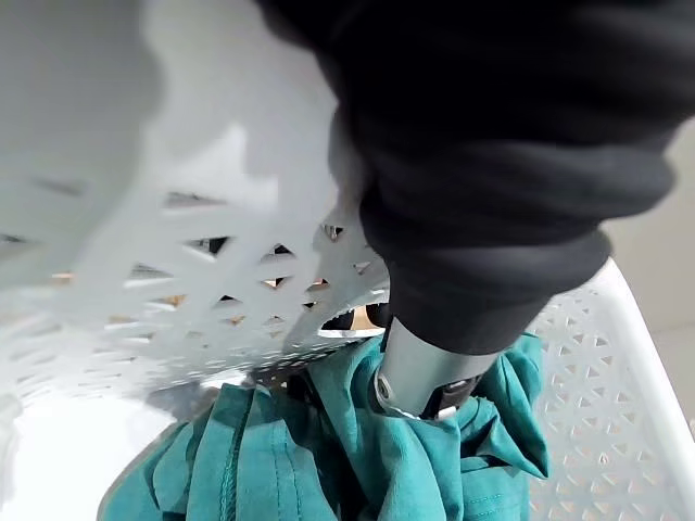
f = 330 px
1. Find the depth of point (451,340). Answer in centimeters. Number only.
7.3
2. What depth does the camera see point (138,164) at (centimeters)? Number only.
4.6
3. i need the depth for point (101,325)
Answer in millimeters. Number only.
78
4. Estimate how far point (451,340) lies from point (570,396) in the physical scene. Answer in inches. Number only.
6.7
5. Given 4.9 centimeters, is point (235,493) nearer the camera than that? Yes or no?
no
